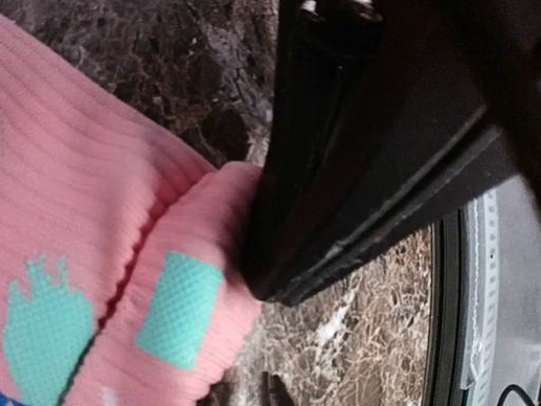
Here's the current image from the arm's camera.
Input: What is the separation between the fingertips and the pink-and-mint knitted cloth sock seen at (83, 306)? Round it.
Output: 0.05 metres
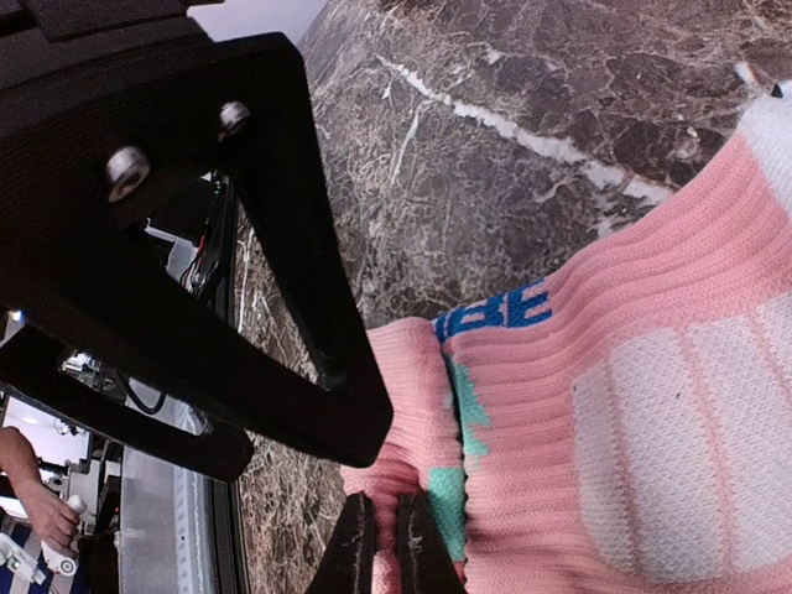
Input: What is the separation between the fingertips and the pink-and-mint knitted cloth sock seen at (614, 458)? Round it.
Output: 0.06 metres
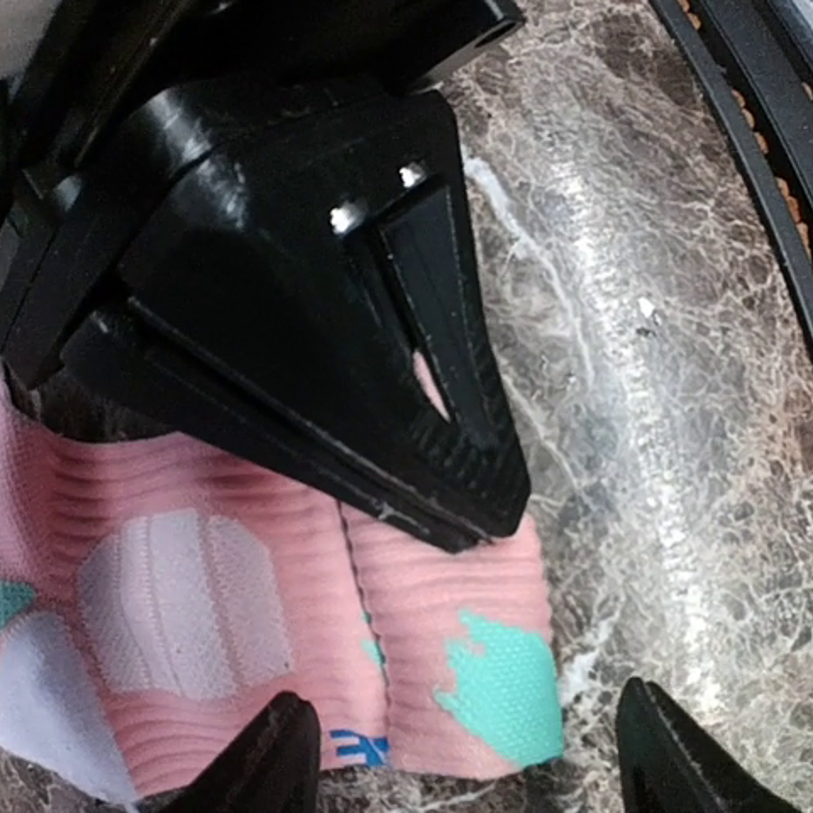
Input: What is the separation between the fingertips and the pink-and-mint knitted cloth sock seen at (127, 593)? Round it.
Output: 0.08 metres
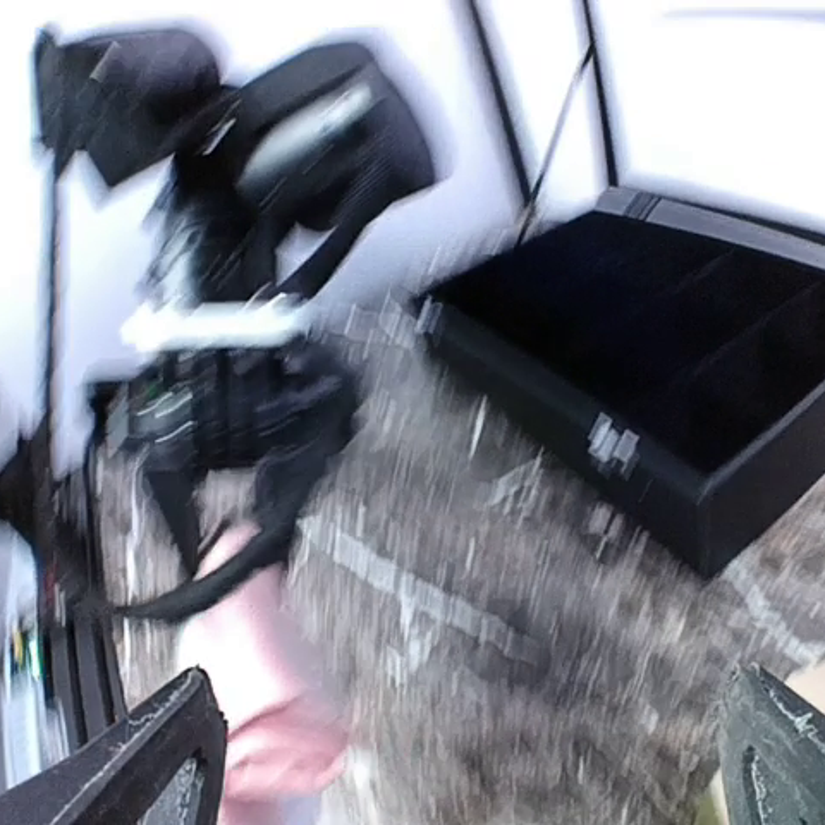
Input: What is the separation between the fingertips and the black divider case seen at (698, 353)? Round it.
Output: 0.33 metres
